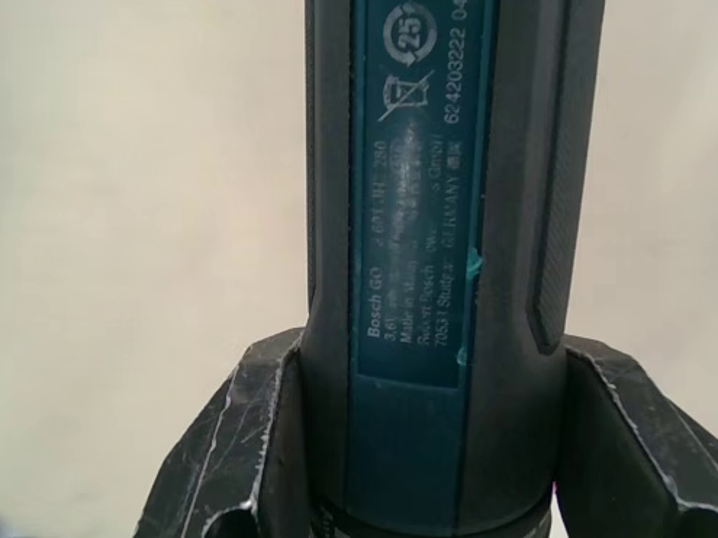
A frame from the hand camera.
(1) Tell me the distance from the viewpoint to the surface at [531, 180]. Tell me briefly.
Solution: From the viewpoint of this photo, the surface at [531, 180] is 6.3 cm away.
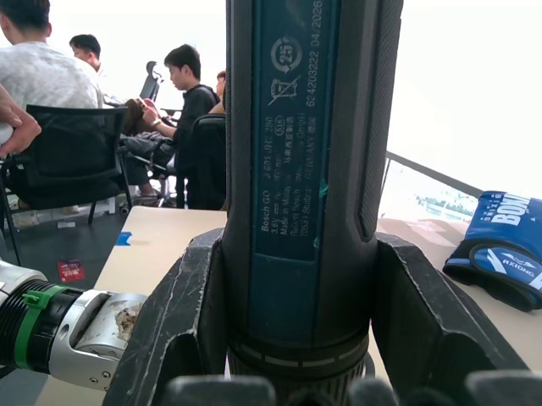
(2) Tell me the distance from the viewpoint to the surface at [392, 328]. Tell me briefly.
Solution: From the viewpoint of this photo, the surface at [392, 328] is 7.1 cm away.
